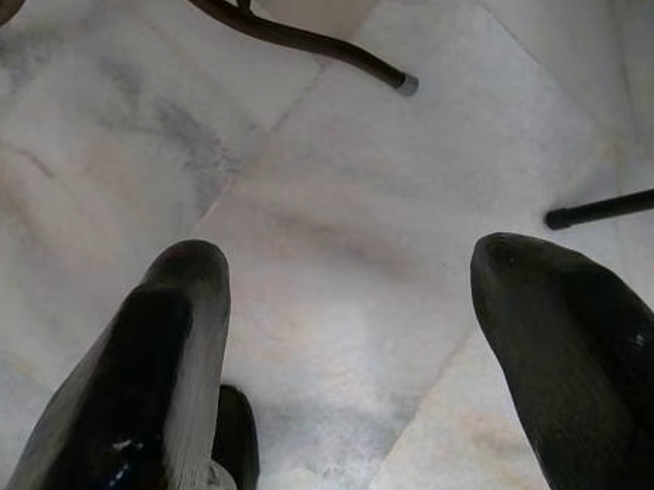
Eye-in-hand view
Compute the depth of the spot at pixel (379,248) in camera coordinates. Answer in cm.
68.8 centimeters
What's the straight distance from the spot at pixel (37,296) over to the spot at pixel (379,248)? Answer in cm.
39.8 centimeters
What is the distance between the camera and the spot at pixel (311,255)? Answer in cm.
67.9 centimeters
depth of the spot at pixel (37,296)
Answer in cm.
64.6 centimeters
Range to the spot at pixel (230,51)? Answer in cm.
71.5 centimeters
